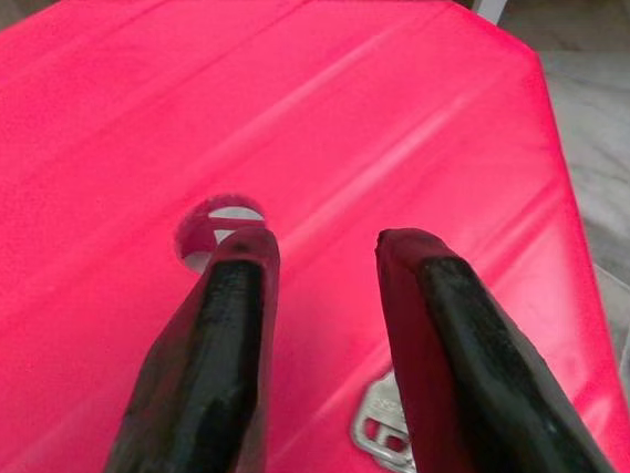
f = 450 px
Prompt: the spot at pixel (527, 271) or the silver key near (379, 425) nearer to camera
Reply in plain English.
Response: The silver key near (379, 425) is closer to the camera.

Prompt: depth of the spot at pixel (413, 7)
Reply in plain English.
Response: Close to 20.3 centimetres.

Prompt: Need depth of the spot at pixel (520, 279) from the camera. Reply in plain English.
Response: The spot at pixel (520, 279) sits about 14.5 centimetres away.

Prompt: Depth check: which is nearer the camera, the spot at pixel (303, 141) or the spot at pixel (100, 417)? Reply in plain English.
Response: the spot at pixel (100, 417)

